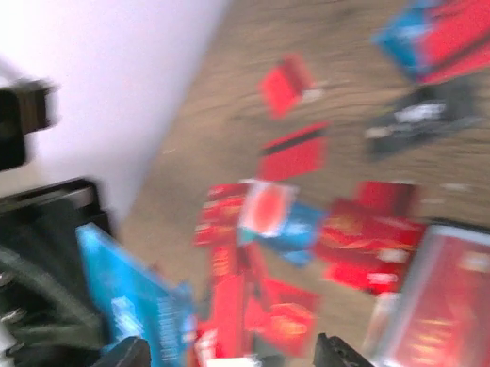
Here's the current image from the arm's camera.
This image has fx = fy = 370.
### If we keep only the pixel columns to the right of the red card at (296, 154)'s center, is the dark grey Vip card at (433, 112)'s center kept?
yes

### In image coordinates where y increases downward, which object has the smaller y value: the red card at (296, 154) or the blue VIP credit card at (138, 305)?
the red card

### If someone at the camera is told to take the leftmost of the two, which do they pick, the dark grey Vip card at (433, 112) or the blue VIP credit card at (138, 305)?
the blue VIP credit card

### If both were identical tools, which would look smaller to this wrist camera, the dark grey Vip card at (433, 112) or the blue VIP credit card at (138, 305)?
the dark grey Vip card

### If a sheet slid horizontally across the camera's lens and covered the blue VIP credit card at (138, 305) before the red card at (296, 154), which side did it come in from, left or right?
left

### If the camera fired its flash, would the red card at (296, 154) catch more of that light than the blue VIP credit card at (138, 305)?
no

